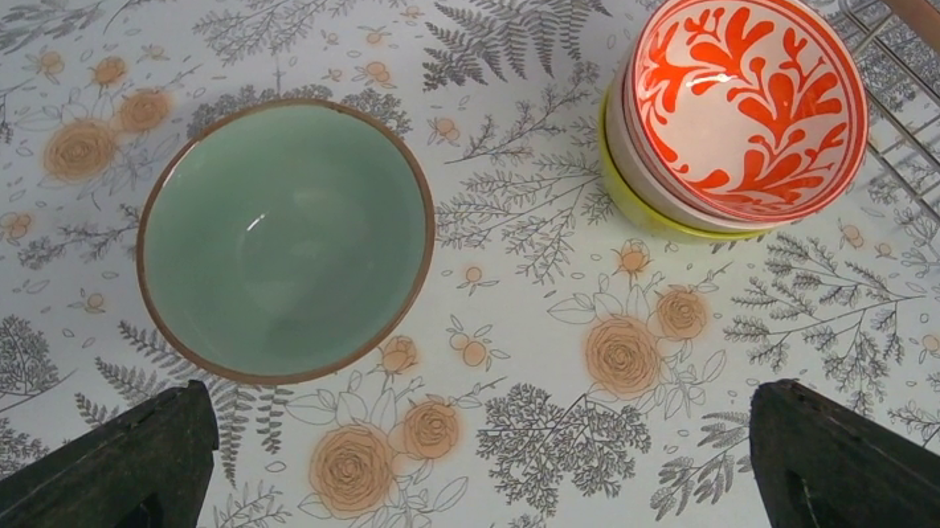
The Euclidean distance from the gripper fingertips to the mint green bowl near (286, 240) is twenty centimetres.
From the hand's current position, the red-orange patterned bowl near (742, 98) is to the right.
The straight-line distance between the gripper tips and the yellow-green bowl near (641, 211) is twenty-one centimetres.
